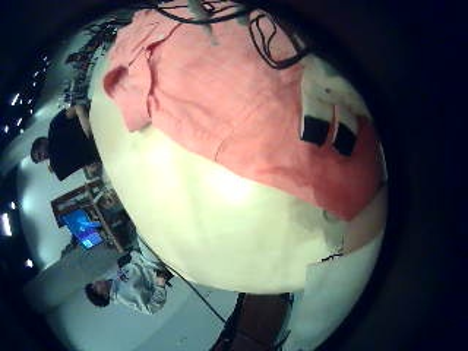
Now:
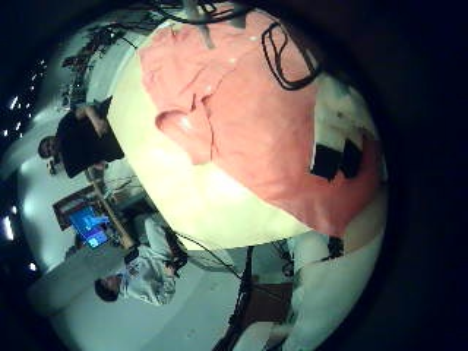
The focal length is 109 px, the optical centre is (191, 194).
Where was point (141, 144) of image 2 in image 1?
[111, 151]
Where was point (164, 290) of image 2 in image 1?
[154, 299]
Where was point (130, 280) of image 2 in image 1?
[120, 286]
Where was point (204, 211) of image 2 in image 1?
[184, 249]
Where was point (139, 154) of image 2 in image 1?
[111, 164]
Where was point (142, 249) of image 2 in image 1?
[134, 255]
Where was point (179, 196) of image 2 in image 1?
[154, 224]
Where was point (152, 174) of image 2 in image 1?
[125, 191]
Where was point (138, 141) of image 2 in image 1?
[108, 147]
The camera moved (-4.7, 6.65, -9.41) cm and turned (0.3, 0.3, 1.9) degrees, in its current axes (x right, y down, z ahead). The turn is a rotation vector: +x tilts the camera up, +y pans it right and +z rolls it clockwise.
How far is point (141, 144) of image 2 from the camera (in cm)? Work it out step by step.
Same point in image 1: (111, 151)
Lens distortion: too large to triangulate
Estimated depth ≈ 33.1 cm
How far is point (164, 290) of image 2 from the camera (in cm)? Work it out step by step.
Same point in image 1: (154, 299)
Lens distortion: too large to triangulate
Estimated depth ≈ 77.0 cm
